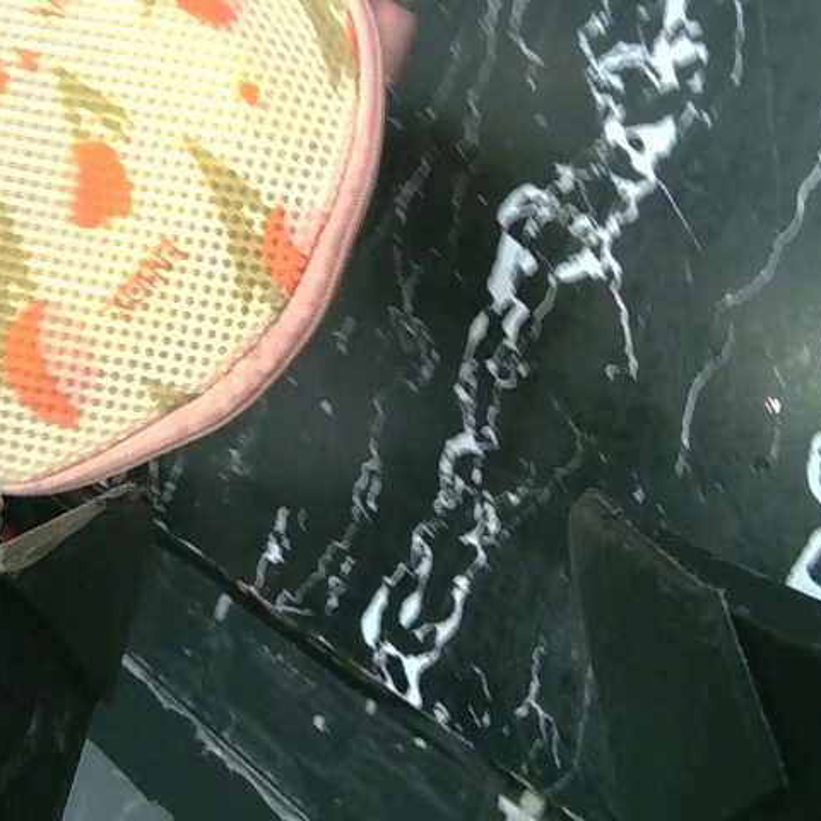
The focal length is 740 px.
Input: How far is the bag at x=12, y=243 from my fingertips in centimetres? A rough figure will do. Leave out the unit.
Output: 11
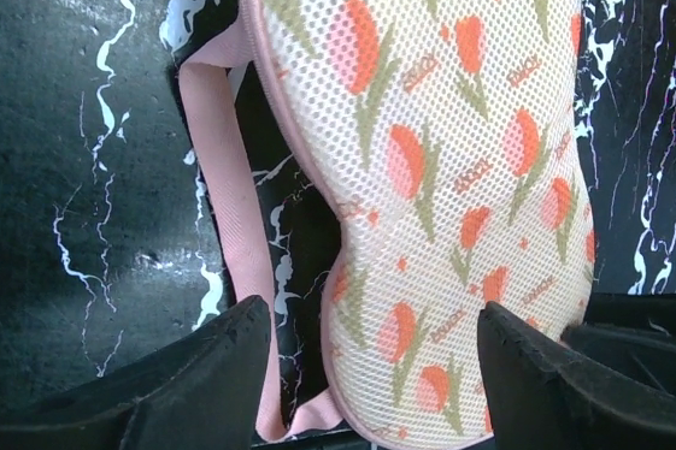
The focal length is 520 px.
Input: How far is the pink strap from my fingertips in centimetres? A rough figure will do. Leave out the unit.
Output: 12
